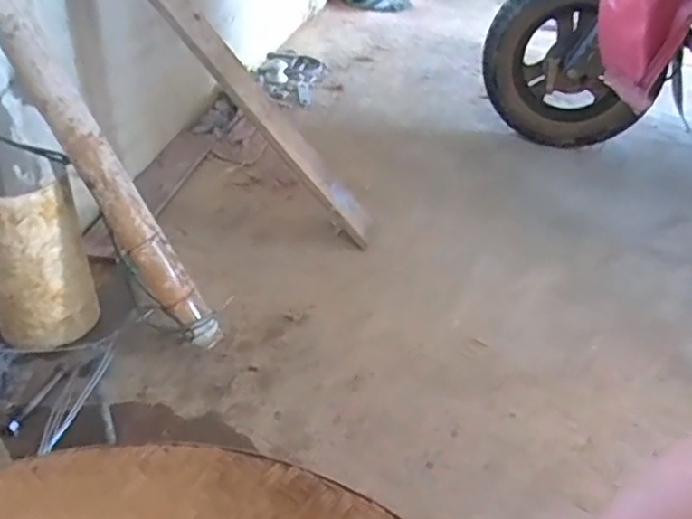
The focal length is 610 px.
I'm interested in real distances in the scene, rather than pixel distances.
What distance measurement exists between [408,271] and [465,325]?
0.171 meters

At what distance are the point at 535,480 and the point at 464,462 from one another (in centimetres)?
10.6

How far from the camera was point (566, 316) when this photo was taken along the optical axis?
1184 millimetres

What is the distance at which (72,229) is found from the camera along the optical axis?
3.297ft

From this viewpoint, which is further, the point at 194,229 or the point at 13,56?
the point at 194,229

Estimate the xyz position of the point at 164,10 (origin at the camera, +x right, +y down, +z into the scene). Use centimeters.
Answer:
(-32.7, -44.9, 112.0)

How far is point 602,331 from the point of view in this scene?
114.6 centimetres

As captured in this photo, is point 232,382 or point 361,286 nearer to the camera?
point 232,382

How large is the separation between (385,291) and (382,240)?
141 mm

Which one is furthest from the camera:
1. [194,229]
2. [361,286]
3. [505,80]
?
[505,80]

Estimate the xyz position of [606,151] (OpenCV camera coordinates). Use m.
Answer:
(0.771, -0.320, 1.767)

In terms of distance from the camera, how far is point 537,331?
3.733 ft

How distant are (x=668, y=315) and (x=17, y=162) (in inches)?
49.31

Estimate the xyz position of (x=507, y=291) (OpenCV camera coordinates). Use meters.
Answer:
(0.329, 0.065, 1.223)

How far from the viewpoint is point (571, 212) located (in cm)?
148.5

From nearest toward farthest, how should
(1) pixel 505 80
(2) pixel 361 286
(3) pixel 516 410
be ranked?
1. (3) pixel 516 410
2. (2) pixel 361 286
3. (1) pixel 505 80

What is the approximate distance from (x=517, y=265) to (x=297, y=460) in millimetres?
648

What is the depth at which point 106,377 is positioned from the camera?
990 millimetres

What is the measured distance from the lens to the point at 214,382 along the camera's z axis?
1021mm

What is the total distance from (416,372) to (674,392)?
446mm

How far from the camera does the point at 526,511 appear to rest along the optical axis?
85.1 cm

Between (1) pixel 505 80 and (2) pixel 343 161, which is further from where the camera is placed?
(1) pixel 505 80

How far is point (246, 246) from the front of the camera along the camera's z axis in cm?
131.1
